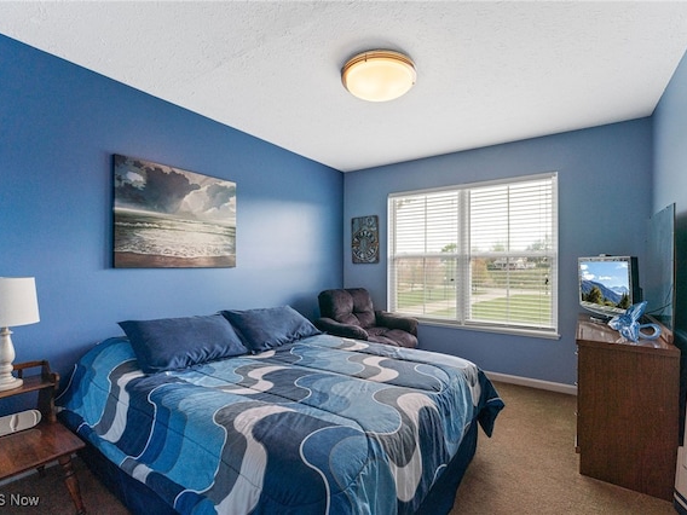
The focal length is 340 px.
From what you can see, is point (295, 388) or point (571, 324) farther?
point (571, 324)

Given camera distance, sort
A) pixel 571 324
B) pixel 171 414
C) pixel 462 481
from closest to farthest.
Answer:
pixel 171 414 → pixel 462 481 → pixel 571 324

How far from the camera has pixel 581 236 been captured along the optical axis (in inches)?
126

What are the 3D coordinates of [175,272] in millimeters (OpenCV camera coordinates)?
(-1393, 127, 2903)

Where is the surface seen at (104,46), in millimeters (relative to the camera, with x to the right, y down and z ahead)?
(-1451, -1287, 2139)

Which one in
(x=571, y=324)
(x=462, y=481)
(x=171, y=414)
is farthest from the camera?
(x=571, y=324)

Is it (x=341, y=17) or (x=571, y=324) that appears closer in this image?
(x=341, y=17)

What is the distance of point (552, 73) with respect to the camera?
2258mm

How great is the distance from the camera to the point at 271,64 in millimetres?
2264

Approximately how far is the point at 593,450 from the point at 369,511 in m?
1.67

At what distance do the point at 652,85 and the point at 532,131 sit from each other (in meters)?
0.97

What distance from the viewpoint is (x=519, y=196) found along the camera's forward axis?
357 cm

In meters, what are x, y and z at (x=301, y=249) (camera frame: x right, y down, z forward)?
(-0.50, -0.10, 4.16)

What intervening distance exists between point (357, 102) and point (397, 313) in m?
2.63

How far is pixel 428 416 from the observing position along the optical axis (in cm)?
161

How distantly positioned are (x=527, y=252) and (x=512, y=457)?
2.10 m

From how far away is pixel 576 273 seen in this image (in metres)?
3.22

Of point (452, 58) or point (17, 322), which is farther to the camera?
point (452, 58)

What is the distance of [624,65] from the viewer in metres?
2.16

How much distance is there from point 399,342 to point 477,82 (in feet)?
8.08

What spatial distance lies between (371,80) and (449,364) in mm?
1887

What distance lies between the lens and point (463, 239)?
12.9 ft

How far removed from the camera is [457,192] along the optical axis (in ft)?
13.0
